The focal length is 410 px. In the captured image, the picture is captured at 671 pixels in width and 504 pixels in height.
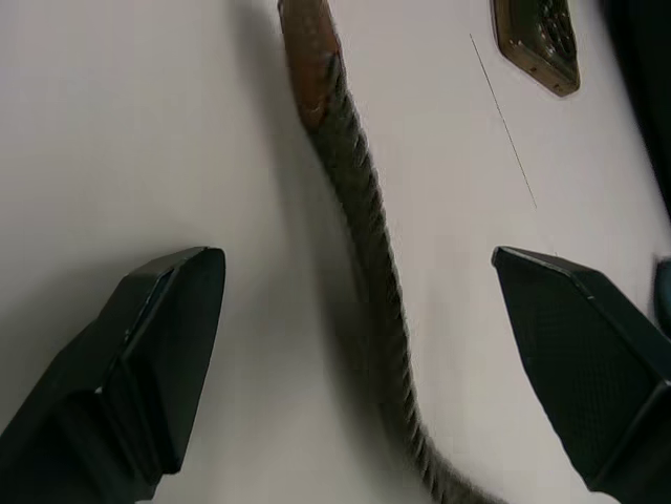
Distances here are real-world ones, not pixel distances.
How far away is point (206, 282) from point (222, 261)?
0.013 metres

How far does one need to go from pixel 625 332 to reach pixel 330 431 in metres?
0.074

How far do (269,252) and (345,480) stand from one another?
0.205 ft

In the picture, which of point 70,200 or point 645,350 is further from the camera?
point 70,200

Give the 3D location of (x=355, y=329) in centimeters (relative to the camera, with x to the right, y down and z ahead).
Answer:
(0.6, 2.3, 11.9)

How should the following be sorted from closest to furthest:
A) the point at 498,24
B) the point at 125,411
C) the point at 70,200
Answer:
the point at 125,411, the point at 70,200, the point at 498,24

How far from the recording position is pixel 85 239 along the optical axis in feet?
0.279

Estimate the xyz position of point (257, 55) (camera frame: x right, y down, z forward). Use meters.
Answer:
(-0.022, -0.056, 0.120)

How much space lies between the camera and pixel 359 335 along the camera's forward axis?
119 millimetres

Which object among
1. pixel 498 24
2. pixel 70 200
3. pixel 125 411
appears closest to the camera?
pixel 125 411

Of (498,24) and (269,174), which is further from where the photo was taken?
(498,24)

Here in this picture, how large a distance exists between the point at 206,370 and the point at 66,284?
0.105ft

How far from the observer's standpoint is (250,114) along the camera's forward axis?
0.115 meters

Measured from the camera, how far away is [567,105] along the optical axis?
0.277m

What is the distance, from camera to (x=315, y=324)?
11.3 centimetres

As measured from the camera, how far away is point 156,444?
0.211 feet

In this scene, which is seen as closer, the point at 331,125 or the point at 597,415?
the point at 597,415

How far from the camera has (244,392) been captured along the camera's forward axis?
3.82 inches

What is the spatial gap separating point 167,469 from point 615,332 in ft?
0.240

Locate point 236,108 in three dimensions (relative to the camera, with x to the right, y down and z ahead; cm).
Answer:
(-2.7, -3.8, 11.3)

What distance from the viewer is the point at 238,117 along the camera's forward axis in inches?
4.46

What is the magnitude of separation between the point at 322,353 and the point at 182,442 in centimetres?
4.9

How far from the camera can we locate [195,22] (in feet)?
0.369
